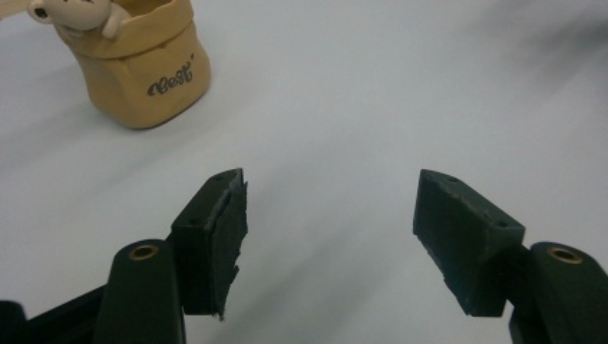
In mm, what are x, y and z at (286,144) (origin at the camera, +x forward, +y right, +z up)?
(225, -13, 20)

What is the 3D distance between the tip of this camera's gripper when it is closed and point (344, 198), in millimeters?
93

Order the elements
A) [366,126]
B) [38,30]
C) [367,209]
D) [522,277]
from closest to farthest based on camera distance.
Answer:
[522,277] < [367,209] < [366,126] < [38,30]

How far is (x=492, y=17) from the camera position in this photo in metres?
0.318

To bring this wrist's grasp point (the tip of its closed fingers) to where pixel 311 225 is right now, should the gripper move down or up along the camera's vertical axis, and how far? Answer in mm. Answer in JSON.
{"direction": "down", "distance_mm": 26}

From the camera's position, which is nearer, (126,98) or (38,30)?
(126,98)

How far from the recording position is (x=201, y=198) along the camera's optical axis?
82 mm

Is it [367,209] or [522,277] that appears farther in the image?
[367,209]

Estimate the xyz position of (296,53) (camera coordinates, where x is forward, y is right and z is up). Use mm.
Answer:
(277, -7, 106)

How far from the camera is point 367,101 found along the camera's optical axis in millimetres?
251

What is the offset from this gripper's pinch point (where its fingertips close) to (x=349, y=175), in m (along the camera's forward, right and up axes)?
(0.100, 0.021, 0.005)

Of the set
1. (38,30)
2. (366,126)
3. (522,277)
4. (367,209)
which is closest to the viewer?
(522,277)

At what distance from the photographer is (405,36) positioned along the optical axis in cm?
29.7

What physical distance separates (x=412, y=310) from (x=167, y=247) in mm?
148

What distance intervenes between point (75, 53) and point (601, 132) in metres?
0.372

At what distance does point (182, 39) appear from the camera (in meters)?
0.196

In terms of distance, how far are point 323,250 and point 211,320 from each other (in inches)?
2.82

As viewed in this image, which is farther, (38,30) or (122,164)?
(38,30)

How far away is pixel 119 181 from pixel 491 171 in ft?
0.836

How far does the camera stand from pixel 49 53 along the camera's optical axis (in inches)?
10.35

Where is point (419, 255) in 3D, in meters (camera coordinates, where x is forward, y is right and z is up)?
(0.186, 0.069, -0.050)

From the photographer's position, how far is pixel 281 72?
26.4 cm

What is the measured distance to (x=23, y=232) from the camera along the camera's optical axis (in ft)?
0.601

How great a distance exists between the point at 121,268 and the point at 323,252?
13.6cm

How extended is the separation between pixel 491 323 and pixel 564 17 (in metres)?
0.333

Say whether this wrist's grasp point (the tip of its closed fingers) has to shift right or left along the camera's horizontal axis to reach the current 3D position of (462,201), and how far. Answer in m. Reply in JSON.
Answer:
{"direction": "right", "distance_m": 0.030}

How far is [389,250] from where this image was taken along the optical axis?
0.615ft
